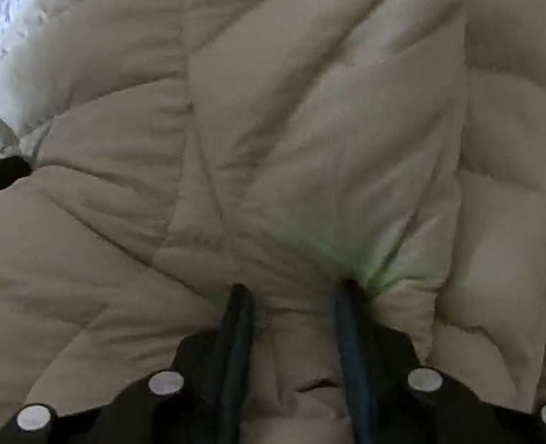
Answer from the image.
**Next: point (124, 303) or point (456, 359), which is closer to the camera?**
point (456, 359)

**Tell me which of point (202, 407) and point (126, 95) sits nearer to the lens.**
point (202, 407)

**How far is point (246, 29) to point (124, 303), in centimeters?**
~8.8 centimeters

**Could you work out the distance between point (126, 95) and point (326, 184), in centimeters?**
~7.5 centimeters

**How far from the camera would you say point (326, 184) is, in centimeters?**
~11.0 centimeters

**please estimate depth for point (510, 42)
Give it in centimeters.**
~12.4 centimeters

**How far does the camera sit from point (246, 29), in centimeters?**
~12.1 centimeters

